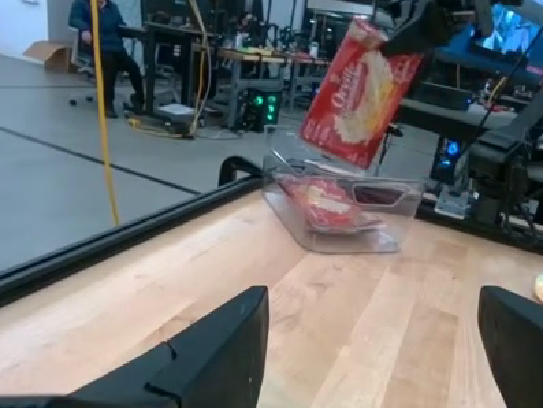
**Question:** Ranking the point at (63, 74) and the point at (96, 214) by distance from the camera, which comes out farther?
**Answer:** The point at (63, 74)

**Question:** Can you tell how far the point at (406, 132) is from the camera?
**Answer:** 4.2 ft

**Question:** Taking depth into account, what's the distance between the point at (406, 132) and the point at (200, 159)?
**Answer:** 9.5 ft

